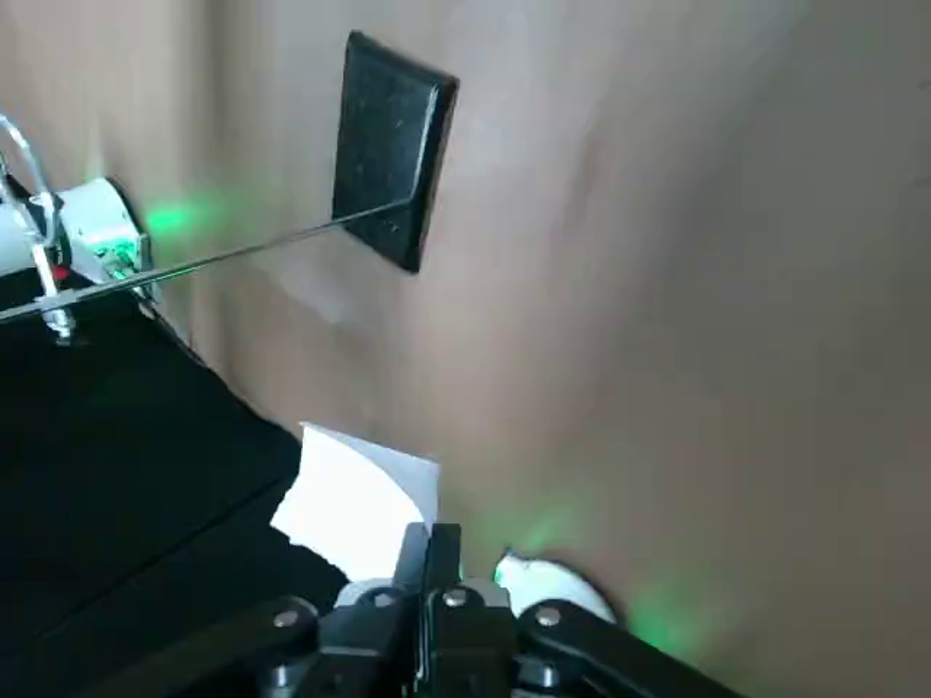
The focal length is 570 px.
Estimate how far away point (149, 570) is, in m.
0.827
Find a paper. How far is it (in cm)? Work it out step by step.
Location: (357, 493)
Opposite edges: (338, 565), (378, 445)
Span in pixels = sqrt((378 - 338)^2 + (565 - 445)^2) = 126 px
Physical span ≈ 3.9 cm
Depth = focal length * physical span / span in pixels = 570 * 3.9 / 126 = 17.6 cm
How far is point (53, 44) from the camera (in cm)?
97.0
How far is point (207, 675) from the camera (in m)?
0.087
